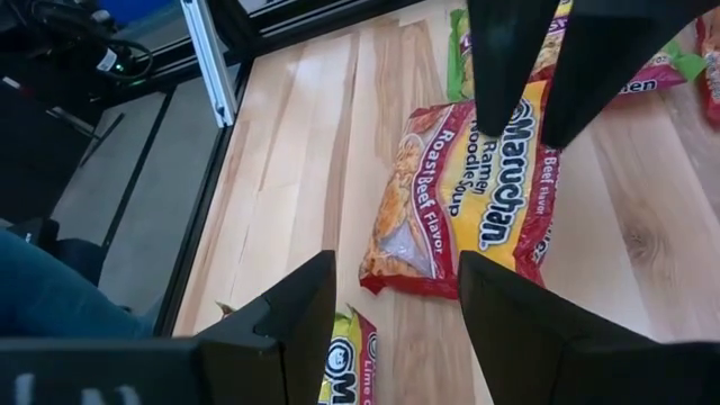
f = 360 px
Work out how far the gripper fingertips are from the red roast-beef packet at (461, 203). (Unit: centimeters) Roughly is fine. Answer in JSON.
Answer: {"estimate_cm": 10}
